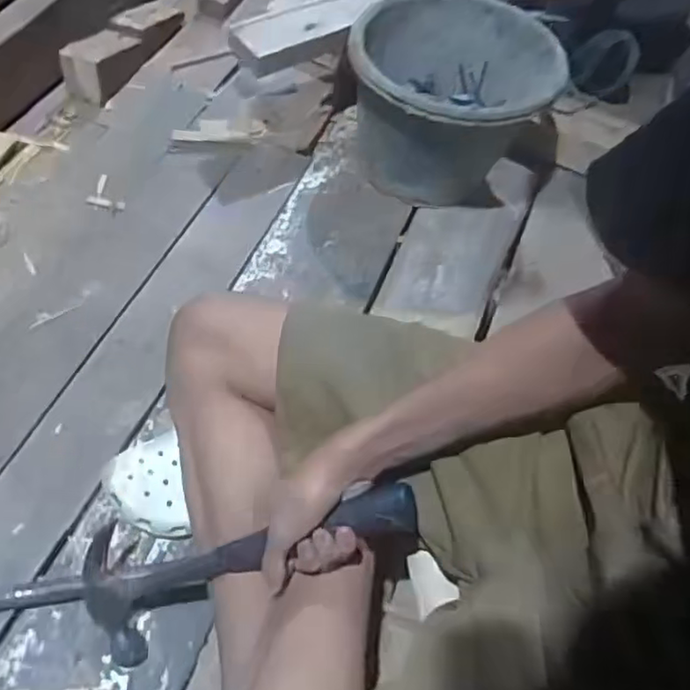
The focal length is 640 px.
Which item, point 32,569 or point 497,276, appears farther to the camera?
point 497,276

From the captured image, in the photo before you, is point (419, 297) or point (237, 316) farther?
point (419, 297)

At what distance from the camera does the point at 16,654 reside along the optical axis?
1.834 feet

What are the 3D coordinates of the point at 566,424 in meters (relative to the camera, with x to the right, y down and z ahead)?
(0.161, 0.060, 0.519)

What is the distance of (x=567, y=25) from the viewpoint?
113.6 cm

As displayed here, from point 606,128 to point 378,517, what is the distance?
0.84 meters

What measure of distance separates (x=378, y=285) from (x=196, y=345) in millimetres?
379

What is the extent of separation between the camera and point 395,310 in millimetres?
883

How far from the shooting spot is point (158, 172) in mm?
935

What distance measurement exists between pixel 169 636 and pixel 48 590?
0.12 meters

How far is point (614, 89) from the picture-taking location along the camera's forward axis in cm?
116.8

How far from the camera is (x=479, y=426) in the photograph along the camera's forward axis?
1.637 ft

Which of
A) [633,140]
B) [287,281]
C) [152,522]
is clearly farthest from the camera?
[287,281]

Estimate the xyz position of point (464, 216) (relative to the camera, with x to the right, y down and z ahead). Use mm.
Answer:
(169, -191, 996)

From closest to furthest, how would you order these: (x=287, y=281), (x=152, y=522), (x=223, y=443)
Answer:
(x=223, y=443), (x=152, y=522), (x=287, y=281)

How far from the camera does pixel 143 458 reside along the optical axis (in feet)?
2.10

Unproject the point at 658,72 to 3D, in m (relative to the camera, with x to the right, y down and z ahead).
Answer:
(0.547, -0.489, 1.258)

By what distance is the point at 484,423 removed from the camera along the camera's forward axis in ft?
1.63

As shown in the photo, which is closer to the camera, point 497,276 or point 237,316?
point 237,316

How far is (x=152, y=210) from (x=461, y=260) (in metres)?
0.45

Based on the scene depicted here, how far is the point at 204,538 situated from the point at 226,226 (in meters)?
0.49

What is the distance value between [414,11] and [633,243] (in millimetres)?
700

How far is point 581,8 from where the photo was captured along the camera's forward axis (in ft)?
3.69
